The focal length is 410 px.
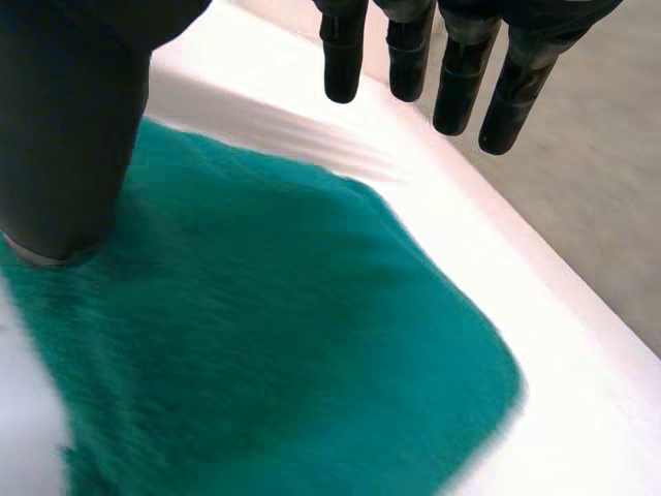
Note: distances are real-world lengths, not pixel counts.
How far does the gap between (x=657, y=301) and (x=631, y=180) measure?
0.567 ft

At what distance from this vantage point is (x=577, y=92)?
64.5 centimetres

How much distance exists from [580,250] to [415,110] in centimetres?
39.8

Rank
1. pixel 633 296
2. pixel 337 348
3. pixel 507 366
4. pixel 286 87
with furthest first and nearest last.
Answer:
pixel 633 296, pixel 286 87, pixel 507 366, pixel 337 348

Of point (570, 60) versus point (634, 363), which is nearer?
point (634, 363)

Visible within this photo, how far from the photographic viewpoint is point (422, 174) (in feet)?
1.68

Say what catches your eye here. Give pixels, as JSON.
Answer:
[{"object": "green cloth", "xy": [290, 342]}]

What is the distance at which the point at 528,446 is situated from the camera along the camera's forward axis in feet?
0.79

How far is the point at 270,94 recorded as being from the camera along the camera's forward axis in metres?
0.41

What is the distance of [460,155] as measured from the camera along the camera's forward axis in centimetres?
74.3

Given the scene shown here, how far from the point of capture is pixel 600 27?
62.9cm

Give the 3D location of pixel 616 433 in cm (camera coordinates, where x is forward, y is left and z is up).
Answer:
(31.4, -22.5, -14.7)

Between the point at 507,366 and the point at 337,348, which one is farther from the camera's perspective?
the point at 507,366

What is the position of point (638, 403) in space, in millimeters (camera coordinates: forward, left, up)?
(384, -297, -151)

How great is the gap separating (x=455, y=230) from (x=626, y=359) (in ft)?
0.82

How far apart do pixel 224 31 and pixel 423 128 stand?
384 mm

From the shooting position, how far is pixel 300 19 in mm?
672

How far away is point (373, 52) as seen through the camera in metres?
0.77
